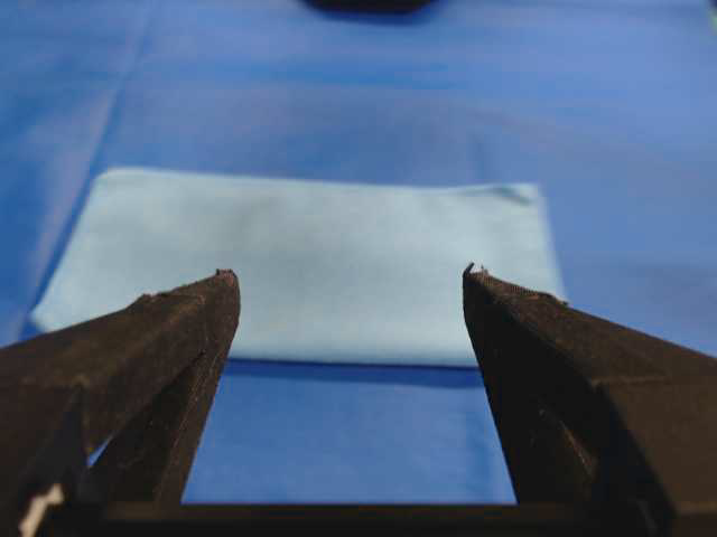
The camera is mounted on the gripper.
So how far away from us is the spot at (x=528, y=483) in this picture? In centimeters, please. Leave out the unit.
Answer: 12.3
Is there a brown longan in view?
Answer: No
The towel near (x=315, y=263) is how far from the camera? In centimeters, please. Leave out the unit. Not visible? Then just say "NOT_FOUND".
Answer: 41.5
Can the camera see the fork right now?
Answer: No
